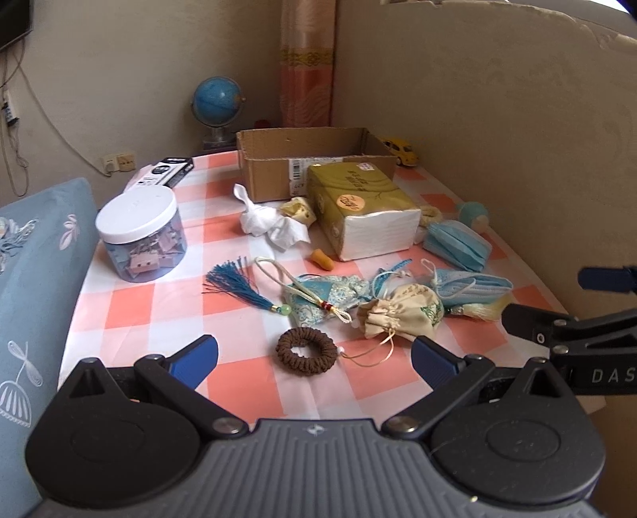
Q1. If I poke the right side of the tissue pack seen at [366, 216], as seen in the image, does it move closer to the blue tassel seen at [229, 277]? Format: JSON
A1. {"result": "yes"}

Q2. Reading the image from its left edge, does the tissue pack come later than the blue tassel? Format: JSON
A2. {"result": "yes"}

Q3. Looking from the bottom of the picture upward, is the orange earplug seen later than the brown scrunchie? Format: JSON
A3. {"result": "yes"}

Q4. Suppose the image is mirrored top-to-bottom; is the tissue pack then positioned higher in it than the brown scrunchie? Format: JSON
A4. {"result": "no"}

